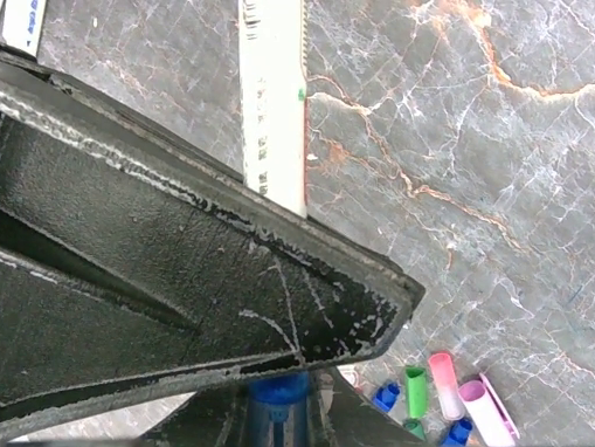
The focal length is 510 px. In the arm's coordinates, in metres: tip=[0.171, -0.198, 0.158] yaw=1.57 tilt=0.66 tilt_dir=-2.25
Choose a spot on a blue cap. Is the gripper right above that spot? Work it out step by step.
Blue cap: at (384, 398)
Where the gripper would land: (429, 202)
Offset right in the picture ≈ 0.042 m (measured in the arm's xy plane; from this camera angle, the point appears left of the landing spot)
Offset up in the picture ≈ 0.022 m (measured in the arm's xy plane; from this camera angle, the point appears below the landing spot)
Picture right, in the arm's axes = (cos(yaw), sin(yaw)) = (cos(1.57), sin(1.57)) = (0.001, 1.000)
Picture up, in the arm's axes = (-sin(yaw), cos(yaw)) = (-1.000, 0.001)
Move = offset right × picture right + offset up × picture up = 0.042 × (0.001, 1.000) + 0.022 × (-1.000, 0.001) = (-0.022, 0.042) m
Goal = tip + move = (0.171, -0.198) + (-0.022, 0.042) = (0.149, -0.156) m
Length of the move = √((-0.022)² + 0.042²) = 0.047 m
Lined up (within 0.02 m)? 0.047 ≥ 0.02, so no
